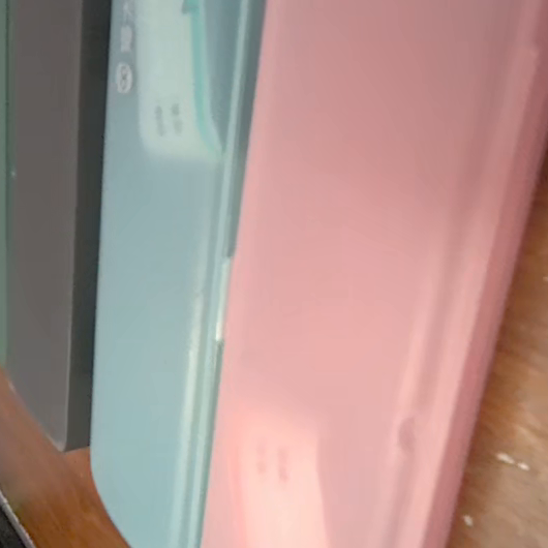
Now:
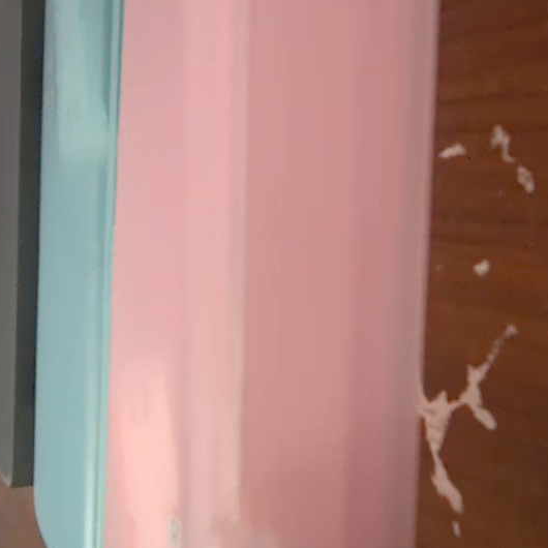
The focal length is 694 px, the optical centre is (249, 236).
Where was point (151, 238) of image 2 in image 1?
[293, 297]
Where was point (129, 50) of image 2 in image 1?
[266, 82]
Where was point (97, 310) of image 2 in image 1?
[196, 327]
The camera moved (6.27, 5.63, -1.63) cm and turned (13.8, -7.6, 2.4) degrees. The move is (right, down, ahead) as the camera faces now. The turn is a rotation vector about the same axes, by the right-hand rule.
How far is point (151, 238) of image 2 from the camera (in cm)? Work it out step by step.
In image 1: (293, 297)
Lens distortion: small
With the camera's turn undone = (293, 297) rotated by (-13.8, 7.6, -2.4) degrees = (398, 471)
Shift in x = 398 - 151 = 247 px
Pixels from centre = 398 - 249 = 149 px
Depth = (focal length × move right - pixels from centre × move ahead) / shift = (694 × 6.27 - 149 × (-1.63)) / 247 = (4351.38 - (-242.87)) / 247 = 4594.25 / 247 = 18.6 cm
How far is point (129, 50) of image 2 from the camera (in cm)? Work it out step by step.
In image 1: (266, 82)
Lens distortion: small, but non-square pixels can throw off triangulation
Estimated depth ≈ 20.0 cm
